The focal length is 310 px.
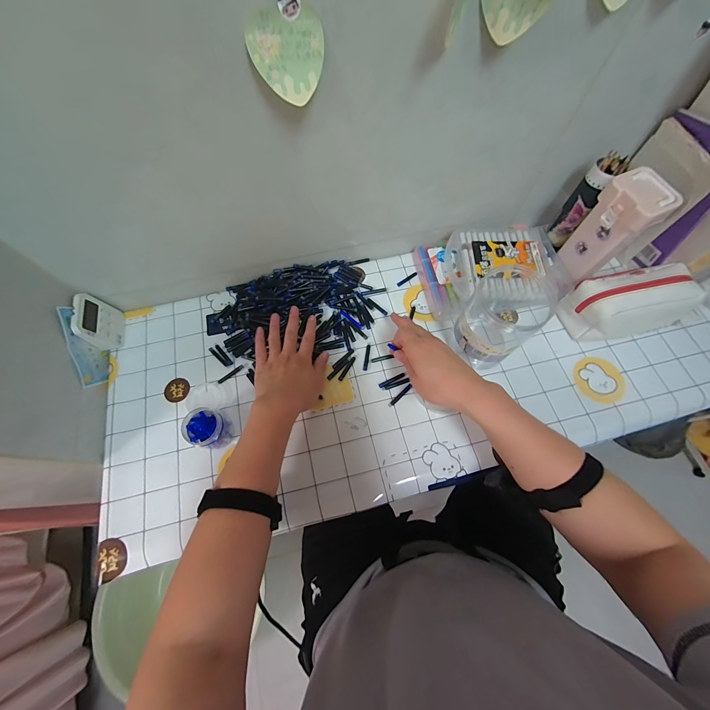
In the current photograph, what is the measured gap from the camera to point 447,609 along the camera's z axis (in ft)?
1.044

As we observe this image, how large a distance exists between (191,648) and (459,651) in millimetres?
221

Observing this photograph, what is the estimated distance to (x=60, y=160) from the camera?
1.177 ft

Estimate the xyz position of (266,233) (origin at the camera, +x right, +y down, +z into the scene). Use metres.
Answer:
(-0.146, -0.201, 0.507)

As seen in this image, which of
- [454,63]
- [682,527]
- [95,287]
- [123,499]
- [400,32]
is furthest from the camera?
[682,527]

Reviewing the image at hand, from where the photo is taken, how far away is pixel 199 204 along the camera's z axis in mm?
456

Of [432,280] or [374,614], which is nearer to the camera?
[374,614]

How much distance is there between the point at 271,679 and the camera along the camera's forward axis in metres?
0.927

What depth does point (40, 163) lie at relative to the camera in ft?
1.164

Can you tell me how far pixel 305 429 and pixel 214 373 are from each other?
18.1cm

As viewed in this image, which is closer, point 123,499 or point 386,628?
point 386,628

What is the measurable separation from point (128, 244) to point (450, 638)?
0.643m

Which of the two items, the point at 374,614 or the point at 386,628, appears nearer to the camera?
the point at 386,628

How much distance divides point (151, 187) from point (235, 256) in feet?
0.479

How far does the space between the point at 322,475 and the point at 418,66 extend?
0.520 metres

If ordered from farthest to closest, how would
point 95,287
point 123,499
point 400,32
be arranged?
point 95,287
point 123,499
point 400,32

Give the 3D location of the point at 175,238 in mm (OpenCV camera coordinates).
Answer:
(-286, -186, 488)

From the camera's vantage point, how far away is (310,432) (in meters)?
0.474

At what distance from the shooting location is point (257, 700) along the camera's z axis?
2.900 ft

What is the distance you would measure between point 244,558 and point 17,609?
2.744ft

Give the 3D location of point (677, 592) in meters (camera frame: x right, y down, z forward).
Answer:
(0.295, 0.218, 0.281)

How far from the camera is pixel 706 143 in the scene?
0.441 metres

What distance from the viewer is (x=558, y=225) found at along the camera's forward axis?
58.0 cm
